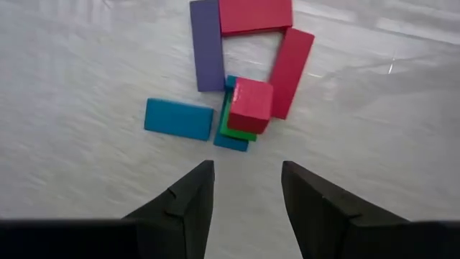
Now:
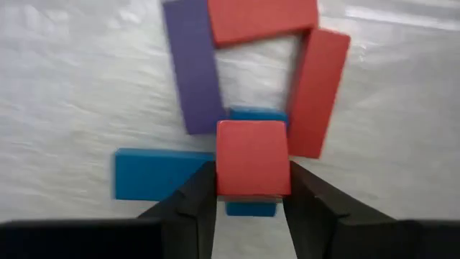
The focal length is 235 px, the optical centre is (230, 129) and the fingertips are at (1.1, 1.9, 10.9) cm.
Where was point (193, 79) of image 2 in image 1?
[205, 54]
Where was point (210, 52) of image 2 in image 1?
[219, 39]
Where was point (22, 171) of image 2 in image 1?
[87, 105]
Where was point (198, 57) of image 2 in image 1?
[210, 40]
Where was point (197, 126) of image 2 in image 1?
[205, 86]
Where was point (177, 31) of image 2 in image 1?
[198, 22]
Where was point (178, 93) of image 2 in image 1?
[194, 63]
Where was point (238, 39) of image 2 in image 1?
[239, 31]
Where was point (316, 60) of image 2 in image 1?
[288, 49]
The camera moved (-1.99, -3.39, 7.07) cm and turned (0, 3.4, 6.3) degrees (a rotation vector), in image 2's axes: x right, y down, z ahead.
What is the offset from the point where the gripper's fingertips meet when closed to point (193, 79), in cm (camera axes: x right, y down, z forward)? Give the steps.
Match in image 1: (205, 54)
Lens distortion: small
Corrected for the turn = (205, 54) rotated by (0, -3.4, -6.3) degrees = (183, 57)
Disparity in y = 57 - 79 = -22 px
Pixels from centre = 57 - 129 = -72 px
Depth = (focal length * move down - pixels from centre * move ahead) / disparity = (235 * (-3.39) - (-72) * 7.07) / (-22) = (-796.65 - (-509.04)) / (-22) = -287.61 / (-22) = 13.1 cm
Right of the camera = (x - centre x) * depth / focal length = (193 - 230) * 13.1 / 235 = -2.1 cm
Down from the camera = (y - centre y) * depth / focal length = (79 - 129) * 13.1 / 235 = -2.8 cm
Offset = (right, down, depth) - fingertips = (-2.1, -2.8, 13.1) - (1.1, 1.9, 10.9) = (-3.2, -4.7, 2.2) cm
If I closed now, would that point be between the fingertips? no
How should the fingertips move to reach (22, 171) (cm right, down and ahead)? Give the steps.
Match in image 1: (87, 105)
Lens distortion: small
Corrected for the turn = (87, 105) rotated by (0, -3.4, -6.3) degrees = (65, 121)
Disparity in y = 121 - 171 = -50 px
Pixels from centre = 121 - 129 = -8 px
Depth = (focal length * move down - pixels from centre * move ahead) / disparity = (235 * (-3.39) - (-8) * 7.07) / (-50) = (-796.65 - (-56.56)) / (-50) = -740.09 / (-50) = 14.8 cm
Right of the camera ≈ -13.3 cm
Down from the camera ≈ 2.7 cm
Offset = (right, down, depth) - fingertips = (-13.3, 2.7, 14.8) - (1.1, 1.9, 10.9) = (-14.4, 0.8, 3.9) cm
If I closed now, would that point be between the fingertips? no
